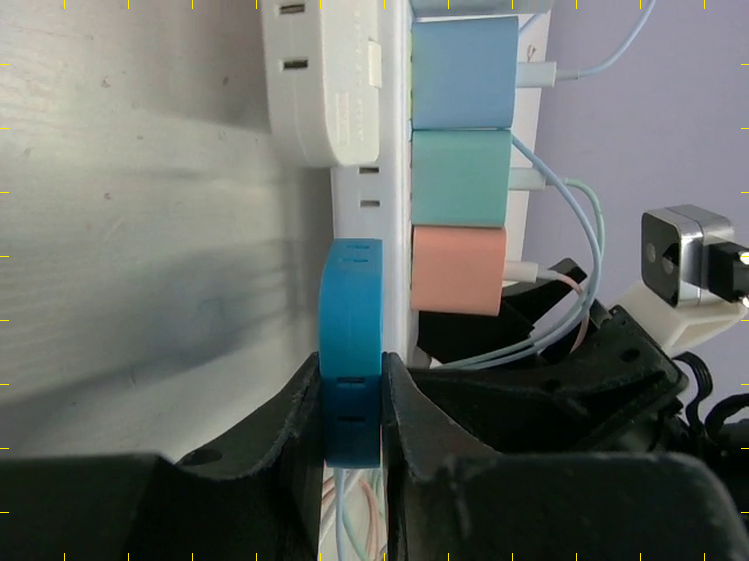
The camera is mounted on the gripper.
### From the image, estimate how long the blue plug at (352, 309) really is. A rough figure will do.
7 centimetres.

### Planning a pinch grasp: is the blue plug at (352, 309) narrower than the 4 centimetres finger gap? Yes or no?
Yes.

